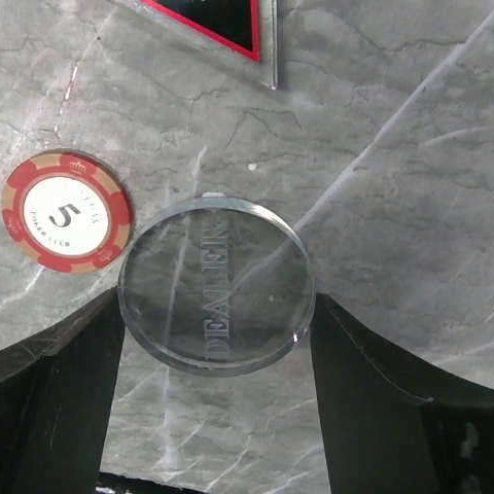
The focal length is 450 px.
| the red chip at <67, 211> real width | 4.0 cm |
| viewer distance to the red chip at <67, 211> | 13.8 cm |
